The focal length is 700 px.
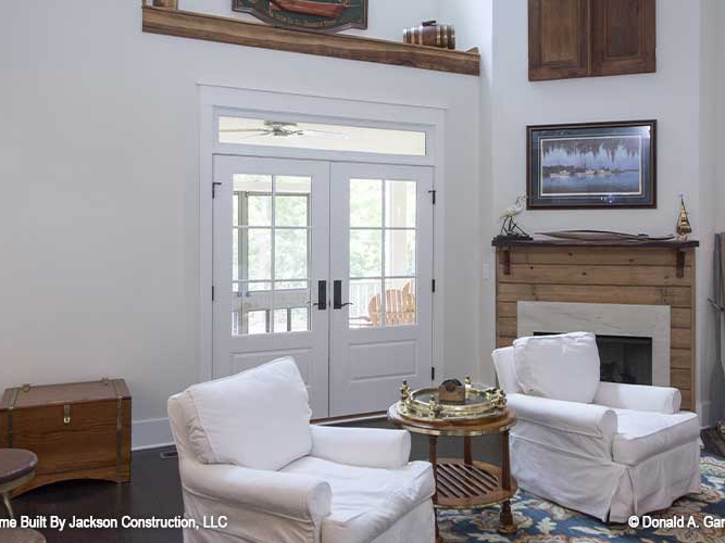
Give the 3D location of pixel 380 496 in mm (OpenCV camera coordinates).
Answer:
(67, 814, 2519)

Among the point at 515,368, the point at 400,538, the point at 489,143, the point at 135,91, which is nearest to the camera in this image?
the point at 400,538

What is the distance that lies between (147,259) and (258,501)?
256cm

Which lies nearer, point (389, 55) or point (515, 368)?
point (515, 368)

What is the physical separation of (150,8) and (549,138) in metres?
2.92

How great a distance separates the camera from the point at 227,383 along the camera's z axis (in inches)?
108

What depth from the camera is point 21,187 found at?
4.24 meters

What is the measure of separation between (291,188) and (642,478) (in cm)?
297

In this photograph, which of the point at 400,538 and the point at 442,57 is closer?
the point at 400,538

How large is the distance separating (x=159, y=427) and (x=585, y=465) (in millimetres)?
2703

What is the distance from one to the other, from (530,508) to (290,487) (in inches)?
62.8

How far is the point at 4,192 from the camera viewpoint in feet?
13.8

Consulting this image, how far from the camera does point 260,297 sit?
4928 millimetres

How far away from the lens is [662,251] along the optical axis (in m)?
4.77

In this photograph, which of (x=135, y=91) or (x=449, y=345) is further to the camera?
(x=449, y=345)

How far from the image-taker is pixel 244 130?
4.88 metres

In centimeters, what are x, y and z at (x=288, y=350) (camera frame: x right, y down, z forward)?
(-53, 56, 500)

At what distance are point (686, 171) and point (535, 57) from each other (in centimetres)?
138

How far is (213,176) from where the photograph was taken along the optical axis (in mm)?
4744

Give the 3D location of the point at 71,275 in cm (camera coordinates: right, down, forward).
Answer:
(-180, 2, 436)

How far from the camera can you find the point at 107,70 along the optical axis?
443 centimetres

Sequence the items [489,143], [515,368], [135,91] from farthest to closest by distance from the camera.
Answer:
[489,143] > [135,91] > [515,368]

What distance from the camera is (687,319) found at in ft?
15.6
